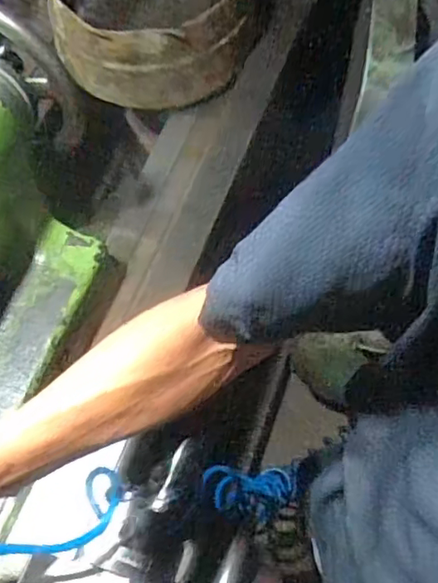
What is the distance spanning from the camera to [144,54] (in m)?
0.85

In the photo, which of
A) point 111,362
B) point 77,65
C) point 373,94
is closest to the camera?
point 111,362

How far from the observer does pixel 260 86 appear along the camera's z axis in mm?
1039

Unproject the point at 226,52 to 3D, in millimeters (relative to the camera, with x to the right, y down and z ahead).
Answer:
(7, -336, 924)

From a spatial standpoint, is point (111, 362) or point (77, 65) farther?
point (77, 65)

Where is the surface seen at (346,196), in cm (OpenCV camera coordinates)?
(6.3, -4.5, 31.4)

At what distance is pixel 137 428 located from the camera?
0.41m

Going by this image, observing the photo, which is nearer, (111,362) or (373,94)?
(111,362)

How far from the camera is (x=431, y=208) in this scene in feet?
0.88

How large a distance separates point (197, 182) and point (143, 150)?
11.9 cm

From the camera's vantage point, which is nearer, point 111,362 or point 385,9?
point 111,362

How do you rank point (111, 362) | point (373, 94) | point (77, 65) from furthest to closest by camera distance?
point (373, 94) > point (77, 65) > point (111, 362)

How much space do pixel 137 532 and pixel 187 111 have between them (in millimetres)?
676

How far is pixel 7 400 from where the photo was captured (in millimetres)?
622

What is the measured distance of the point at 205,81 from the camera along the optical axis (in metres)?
0.92

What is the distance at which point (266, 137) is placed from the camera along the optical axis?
110.3cm

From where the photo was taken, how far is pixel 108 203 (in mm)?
1050

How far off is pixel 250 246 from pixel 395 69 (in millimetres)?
758

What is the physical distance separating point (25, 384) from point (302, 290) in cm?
39.6

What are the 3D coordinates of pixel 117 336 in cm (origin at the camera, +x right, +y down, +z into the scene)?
(-7.4, 3.4, 42.7)

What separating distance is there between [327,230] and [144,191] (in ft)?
2.58

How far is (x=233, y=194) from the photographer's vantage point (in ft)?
3.63

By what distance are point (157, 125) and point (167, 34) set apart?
0.21 m
